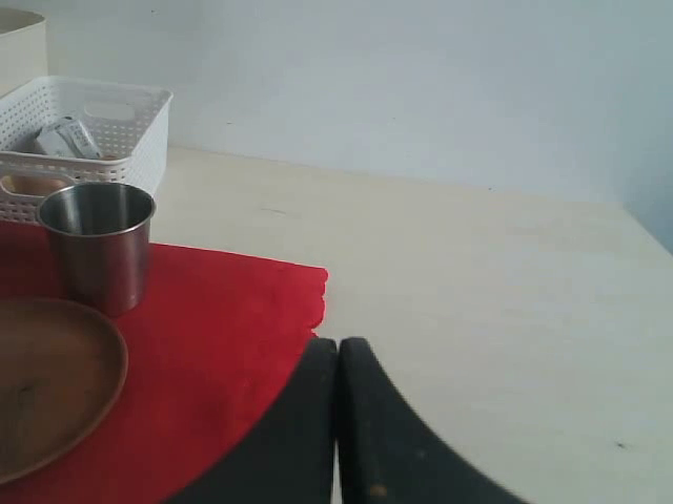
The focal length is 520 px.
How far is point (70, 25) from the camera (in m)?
0.622
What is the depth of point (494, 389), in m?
0.391
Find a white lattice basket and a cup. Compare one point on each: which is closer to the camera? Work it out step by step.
White lattice basket: pixel (124, 116), depth ≈ 61.3 cm
Cup: pixel (95, 221), depth ≈ 40.8 cm
Comparison: 40.8 < 61.3
Answer: cup
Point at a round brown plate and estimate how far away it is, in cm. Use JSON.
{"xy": [64, 356], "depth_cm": 34.4}
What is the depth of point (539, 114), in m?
0.644
